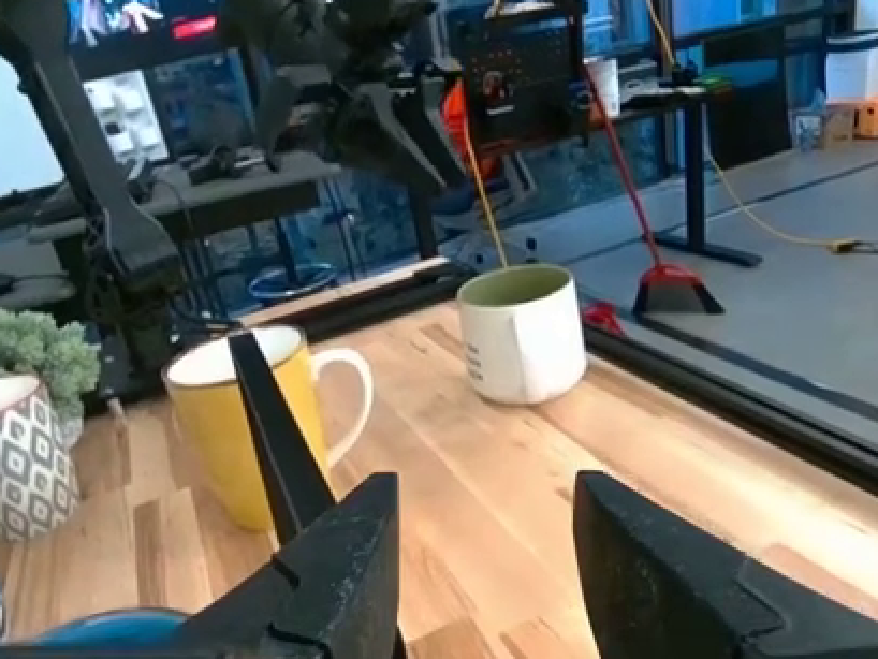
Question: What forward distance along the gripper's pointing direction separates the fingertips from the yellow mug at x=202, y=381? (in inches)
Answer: 12.9 in

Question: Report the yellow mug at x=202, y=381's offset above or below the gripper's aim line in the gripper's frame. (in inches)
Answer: Down by 4.1 in

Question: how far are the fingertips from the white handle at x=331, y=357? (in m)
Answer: 0.366 m

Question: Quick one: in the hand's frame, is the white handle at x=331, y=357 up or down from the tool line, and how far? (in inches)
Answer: Down by 3.7 in

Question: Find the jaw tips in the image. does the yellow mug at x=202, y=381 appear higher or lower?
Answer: Higher

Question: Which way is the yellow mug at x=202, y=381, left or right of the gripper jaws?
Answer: Left

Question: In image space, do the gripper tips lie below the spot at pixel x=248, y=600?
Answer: No

